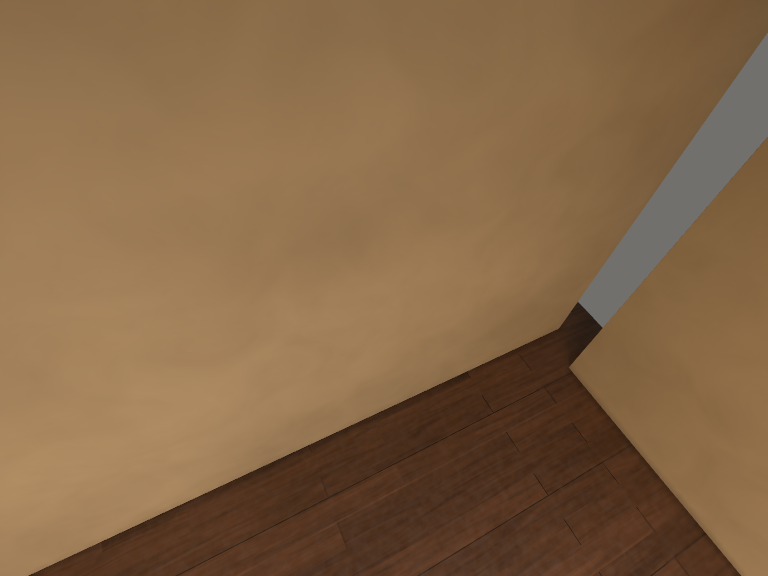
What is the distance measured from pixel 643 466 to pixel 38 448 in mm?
2884

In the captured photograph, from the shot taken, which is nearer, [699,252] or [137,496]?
[699,252]

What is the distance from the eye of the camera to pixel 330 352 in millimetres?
1706

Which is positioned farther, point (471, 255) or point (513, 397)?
point (513, 397)

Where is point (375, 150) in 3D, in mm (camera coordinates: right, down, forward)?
(-22, -348, 1042)

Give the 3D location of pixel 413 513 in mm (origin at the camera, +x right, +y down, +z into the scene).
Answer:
(158, 1209, 2208)

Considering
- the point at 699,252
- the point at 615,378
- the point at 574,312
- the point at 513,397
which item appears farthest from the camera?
the point at 574,312

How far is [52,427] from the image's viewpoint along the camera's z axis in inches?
49.76

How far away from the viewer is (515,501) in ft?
7.427

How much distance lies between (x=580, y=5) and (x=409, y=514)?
7.459 ft

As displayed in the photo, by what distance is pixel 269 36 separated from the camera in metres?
0.745

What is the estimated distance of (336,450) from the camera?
7.844ft

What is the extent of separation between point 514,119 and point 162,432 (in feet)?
5.410

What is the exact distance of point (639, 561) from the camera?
6.940 ft

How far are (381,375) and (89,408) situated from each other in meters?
1.242

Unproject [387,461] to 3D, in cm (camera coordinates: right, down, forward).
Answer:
(2.0, 99.6, 236.5)

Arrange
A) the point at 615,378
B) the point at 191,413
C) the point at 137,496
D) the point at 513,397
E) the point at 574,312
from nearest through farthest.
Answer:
the point at 191,413 → the point at 137,496 → the point at 615,378 → the point at 513,397 → the point at 574,312

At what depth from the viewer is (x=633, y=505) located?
2.275m

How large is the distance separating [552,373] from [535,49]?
2205 millimetres

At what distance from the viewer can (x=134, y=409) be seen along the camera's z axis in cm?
138.5

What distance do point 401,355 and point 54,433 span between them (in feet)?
4.469

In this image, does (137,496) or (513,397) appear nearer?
(137,496)

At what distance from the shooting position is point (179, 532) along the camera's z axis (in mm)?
2112
